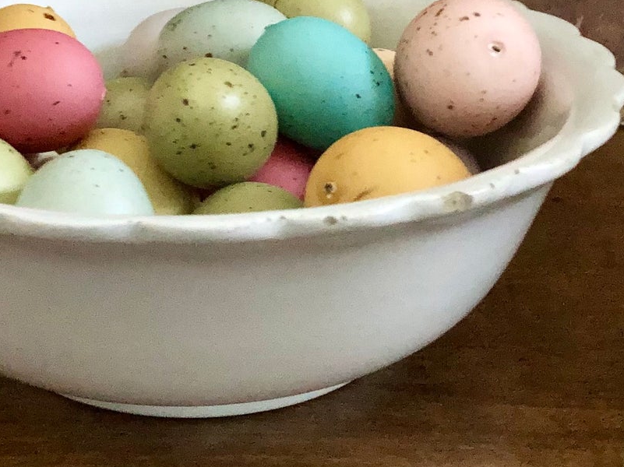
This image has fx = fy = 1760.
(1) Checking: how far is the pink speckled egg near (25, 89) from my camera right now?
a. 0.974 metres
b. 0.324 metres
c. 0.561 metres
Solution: c
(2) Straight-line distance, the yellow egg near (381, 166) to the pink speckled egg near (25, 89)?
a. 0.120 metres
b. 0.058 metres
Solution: a
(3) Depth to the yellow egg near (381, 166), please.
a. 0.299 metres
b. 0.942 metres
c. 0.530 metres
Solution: c
